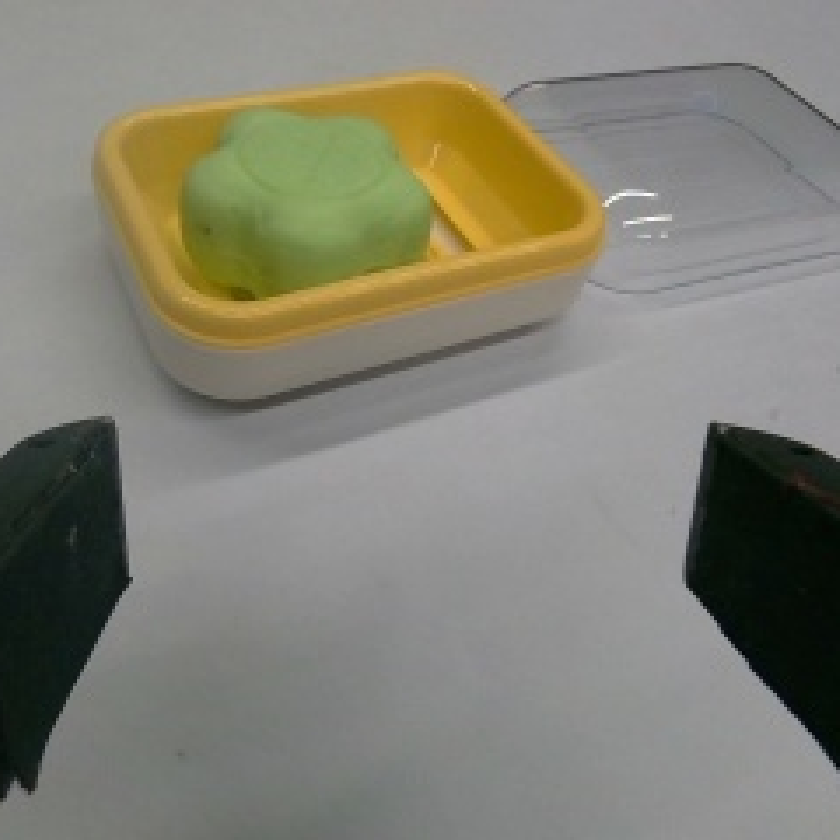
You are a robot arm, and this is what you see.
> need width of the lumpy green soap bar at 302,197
6.2 centimeters
